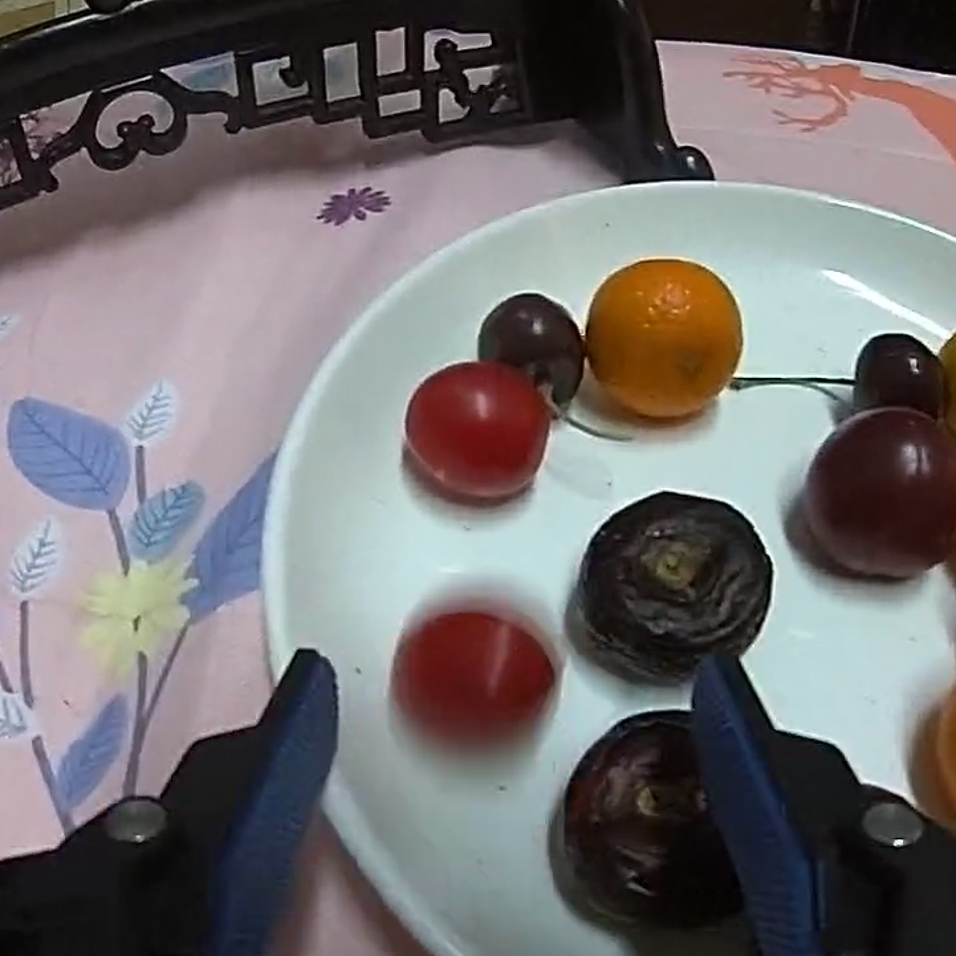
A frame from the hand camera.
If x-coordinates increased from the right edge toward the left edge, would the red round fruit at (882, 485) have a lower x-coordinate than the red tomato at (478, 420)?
Yes
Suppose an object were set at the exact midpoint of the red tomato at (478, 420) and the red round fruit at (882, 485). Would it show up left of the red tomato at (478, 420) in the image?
No
